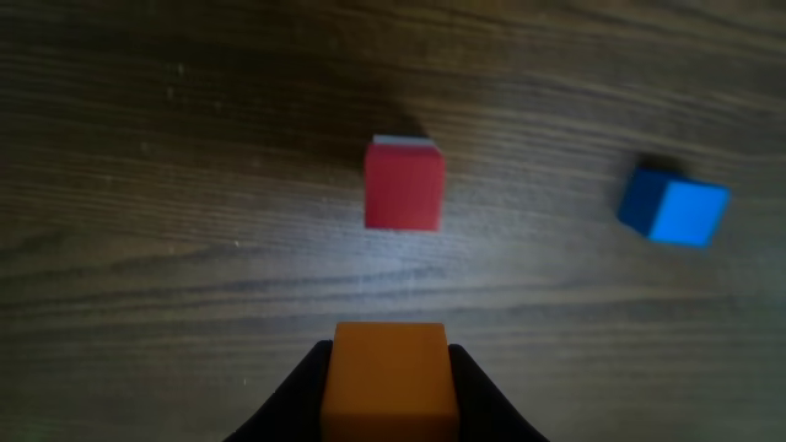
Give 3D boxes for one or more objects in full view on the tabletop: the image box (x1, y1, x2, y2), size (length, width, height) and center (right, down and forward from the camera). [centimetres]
- red block: [365, 135, 445, 231]; [2.7, 2.5, 5.5]; [0.3, -1.9, 15.6] cm
- blue cube: [618, 168, 730, 247]; [2.9, 2.7, 2.7]; [12.1, -0.8, 17.9] cm

